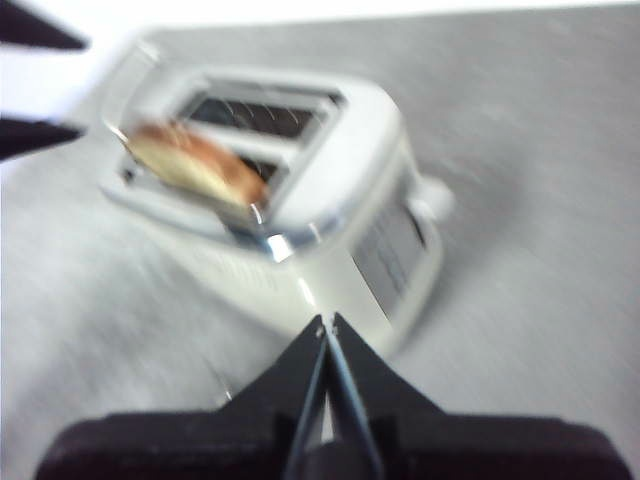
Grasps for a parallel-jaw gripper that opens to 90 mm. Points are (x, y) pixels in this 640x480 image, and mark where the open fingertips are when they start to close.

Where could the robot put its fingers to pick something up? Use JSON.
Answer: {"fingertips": [[176, 195], [224, 133]]}

